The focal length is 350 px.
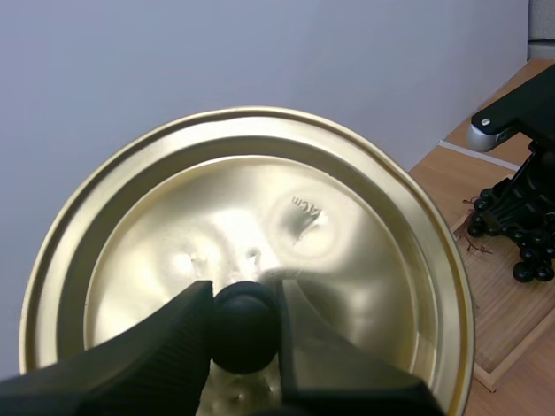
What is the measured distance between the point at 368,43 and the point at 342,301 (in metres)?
0.42

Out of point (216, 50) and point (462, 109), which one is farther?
point (462, 109)

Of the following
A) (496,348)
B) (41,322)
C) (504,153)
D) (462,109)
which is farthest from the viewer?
(462,109)

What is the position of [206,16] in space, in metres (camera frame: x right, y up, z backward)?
(-0.071, 0.192, -0.343)

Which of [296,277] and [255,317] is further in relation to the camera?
[296,277]

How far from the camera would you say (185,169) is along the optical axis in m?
0.15

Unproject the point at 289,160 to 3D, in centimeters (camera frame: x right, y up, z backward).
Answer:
(0.5, 2.1, -15.2)

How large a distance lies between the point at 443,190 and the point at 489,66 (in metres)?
0.26

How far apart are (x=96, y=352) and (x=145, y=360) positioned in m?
0.01

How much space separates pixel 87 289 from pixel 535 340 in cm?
43.0

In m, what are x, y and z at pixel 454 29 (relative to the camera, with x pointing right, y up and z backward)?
(0.277, 0.279, -0.529)

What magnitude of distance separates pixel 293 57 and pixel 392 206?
32.7cm

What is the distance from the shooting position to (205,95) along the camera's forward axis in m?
0.38

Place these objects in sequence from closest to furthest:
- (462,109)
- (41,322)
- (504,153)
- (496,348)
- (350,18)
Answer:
(41,322)
(496,348)
(350,18)
(504,153)
(462,109)

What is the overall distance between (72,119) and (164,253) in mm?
249

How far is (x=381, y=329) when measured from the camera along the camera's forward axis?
14.0 centimetres

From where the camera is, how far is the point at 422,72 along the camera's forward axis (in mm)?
534

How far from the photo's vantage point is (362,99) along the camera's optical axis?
1.625ft

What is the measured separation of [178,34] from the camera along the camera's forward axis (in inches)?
13.29

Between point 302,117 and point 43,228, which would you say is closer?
point 302,117

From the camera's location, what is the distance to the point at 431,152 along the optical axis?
62.7 cm

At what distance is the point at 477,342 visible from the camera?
0.39 meters

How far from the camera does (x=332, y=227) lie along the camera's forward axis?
0.480 ft
